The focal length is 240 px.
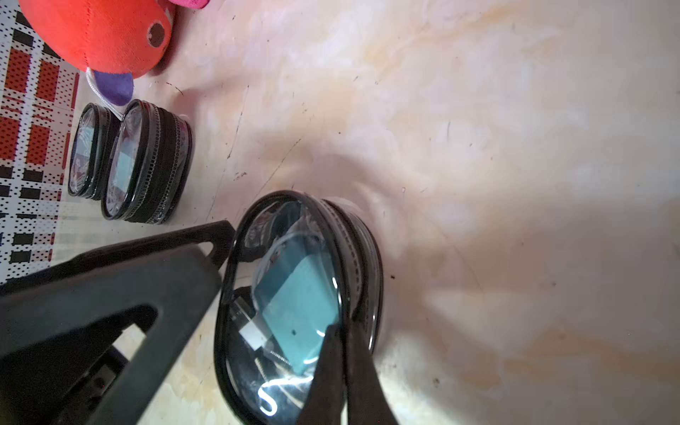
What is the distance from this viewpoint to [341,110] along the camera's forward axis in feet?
0.472

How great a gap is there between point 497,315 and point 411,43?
128 mm

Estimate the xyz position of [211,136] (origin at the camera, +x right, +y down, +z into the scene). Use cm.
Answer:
(-11.5, -6.0, 21.0)

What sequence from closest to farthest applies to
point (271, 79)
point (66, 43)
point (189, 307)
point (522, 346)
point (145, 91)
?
point (189, 307)
point (522, 346)
point (271, 79)
point (66, 43)
point (145, 91)

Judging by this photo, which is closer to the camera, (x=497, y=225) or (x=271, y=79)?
(x=497, y=225)

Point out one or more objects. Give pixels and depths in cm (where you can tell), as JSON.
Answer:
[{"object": "teal adapter", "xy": [299, 306], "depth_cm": 10.9}, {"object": "white cable", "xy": [253, 335]}]

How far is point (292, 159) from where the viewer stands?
16.0 cm

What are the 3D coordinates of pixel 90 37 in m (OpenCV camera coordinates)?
(-0.211, -0.134, 0.199)

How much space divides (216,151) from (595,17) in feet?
0.772

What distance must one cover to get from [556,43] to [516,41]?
1.4 centimetres

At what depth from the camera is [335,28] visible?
0.152 m

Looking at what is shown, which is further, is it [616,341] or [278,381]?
[278,381]

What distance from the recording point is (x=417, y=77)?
123 millimetres

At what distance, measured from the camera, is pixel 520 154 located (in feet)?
0.323

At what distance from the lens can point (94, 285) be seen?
6.1cm

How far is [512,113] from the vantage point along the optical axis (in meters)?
0.101

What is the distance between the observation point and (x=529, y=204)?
0.096m

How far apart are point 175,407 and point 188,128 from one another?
0.231 metres
